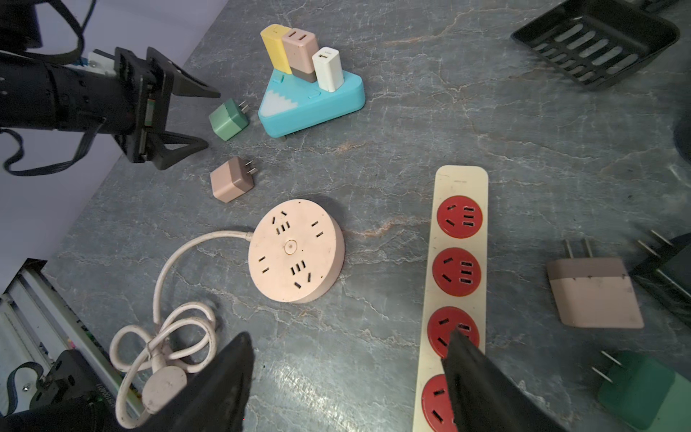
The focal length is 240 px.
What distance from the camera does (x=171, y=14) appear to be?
0.461 m

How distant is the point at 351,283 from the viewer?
0.249 meters

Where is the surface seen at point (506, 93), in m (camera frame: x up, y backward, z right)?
(0.124, -0.274, 0.182)

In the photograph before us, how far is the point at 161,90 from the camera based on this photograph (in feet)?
0.820

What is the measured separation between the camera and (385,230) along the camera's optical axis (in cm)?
25.7

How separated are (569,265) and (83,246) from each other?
0.612m

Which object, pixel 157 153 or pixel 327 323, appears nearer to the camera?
pixel 327 323

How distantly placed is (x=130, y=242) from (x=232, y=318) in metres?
0.215

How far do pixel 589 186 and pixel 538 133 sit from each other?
6.6cm

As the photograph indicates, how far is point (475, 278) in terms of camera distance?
19.5 centimetres

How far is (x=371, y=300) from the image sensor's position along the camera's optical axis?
9.38 inches

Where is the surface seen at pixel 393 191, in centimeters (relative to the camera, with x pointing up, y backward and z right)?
(2.1, -27.0, 5.3)

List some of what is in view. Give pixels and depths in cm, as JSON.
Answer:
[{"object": "pink plug", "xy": [299, 52], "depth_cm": 27.9}, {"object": "white plug", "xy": [328, 69], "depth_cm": 27.1}, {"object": "yellow plug", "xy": [274, 49], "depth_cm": 30.2}, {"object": "teal triangular socket", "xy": [314, 108], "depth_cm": 29.3}, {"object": "red-and-cream power strip", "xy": [460, 179], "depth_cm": 22.5}]

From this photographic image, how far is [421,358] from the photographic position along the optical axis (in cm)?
18.9

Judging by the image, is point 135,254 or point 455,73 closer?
point 455,73

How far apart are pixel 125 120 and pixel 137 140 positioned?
2.2cm

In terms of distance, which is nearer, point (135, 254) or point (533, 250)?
point (533, 250)

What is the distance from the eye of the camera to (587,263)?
183 millimetres
